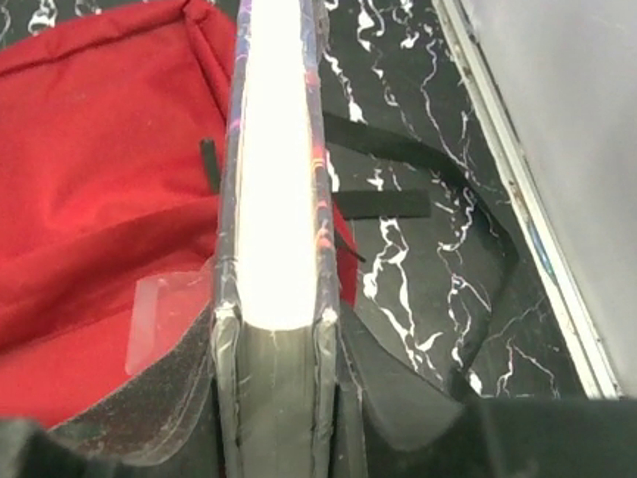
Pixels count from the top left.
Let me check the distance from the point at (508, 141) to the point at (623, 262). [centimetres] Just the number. 15.0
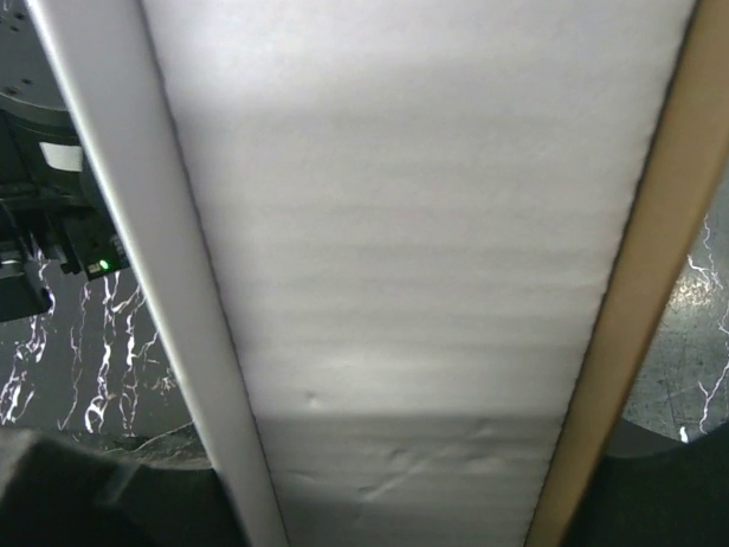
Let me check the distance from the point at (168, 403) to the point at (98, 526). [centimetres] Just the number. 52.2
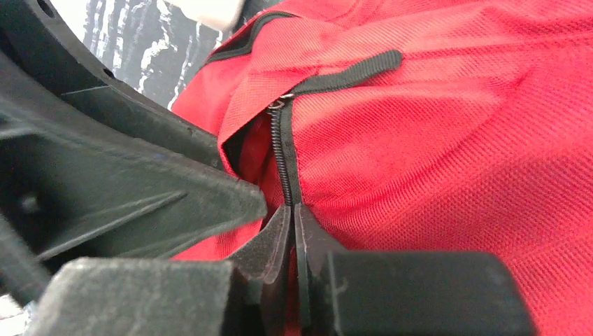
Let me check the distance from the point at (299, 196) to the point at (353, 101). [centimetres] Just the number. 4.7
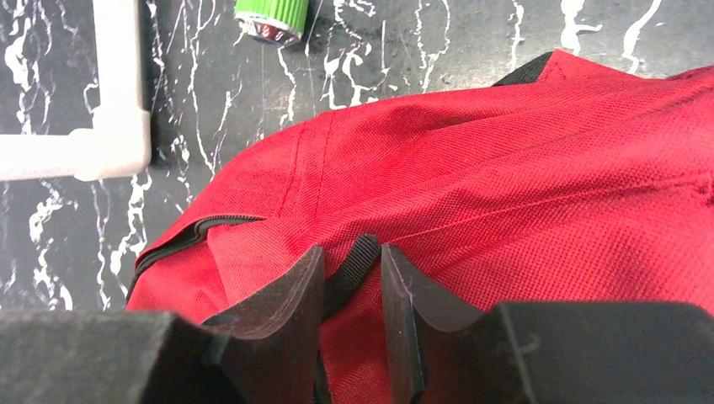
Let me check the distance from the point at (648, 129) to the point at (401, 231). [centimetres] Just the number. 8.4
